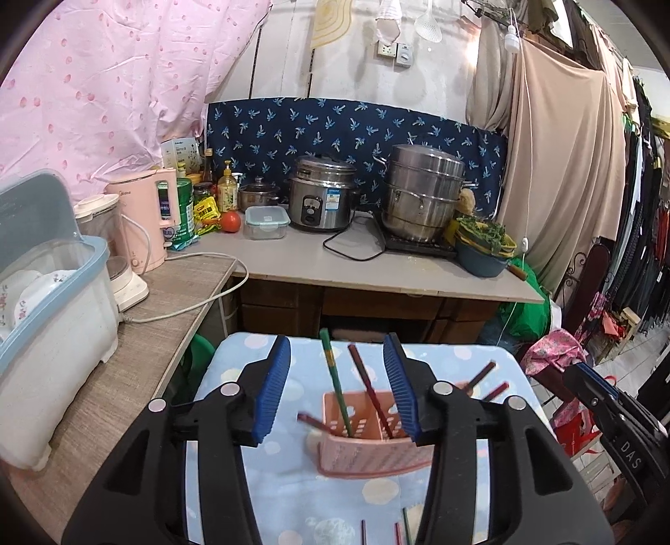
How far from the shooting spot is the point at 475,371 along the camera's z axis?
0.466 m

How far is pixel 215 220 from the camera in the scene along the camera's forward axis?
0.837 m

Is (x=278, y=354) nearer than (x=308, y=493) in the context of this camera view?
Yes

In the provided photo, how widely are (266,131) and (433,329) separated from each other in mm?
1093

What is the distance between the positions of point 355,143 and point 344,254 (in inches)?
21.55

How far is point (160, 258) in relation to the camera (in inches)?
22.21

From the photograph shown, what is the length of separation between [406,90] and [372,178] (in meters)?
0.495

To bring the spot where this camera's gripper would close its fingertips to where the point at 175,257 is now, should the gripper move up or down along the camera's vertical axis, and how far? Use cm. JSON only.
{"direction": "up", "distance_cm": 7.4}

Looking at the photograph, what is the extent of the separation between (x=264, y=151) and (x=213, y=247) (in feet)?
1.853

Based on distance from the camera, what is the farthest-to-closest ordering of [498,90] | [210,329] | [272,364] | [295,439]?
[498,90] > [210,329] > [295,439] > [272,364]

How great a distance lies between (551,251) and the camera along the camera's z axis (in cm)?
104.6

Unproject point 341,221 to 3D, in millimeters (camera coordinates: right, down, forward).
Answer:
(21, -185, 944)

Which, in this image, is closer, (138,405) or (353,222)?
(138,405)

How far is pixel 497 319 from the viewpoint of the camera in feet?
3.117

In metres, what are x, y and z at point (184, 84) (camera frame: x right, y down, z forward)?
(-0.568, -0.703, 0.647)

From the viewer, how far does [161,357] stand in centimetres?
33.4

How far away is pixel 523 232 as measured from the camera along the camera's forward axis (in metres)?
0.955

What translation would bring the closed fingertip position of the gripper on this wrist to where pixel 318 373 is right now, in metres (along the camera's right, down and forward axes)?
(-0.031, 0.151, 0.316)

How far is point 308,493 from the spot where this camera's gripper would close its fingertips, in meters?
0.288

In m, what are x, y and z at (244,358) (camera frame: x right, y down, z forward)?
(-0.175, 0.165, 0.453)

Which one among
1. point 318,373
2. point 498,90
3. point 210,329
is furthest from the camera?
point 498,90

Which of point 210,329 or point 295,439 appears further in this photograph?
point 210,329

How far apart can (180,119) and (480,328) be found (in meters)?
1.506

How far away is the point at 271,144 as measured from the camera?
1.030 metres

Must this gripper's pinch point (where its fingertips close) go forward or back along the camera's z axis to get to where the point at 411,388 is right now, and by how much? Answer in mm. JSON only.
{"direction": "back", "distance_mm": 52}

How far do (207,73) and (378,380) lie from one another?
1182mm

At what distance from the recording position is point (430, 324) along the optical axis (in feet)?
3.089
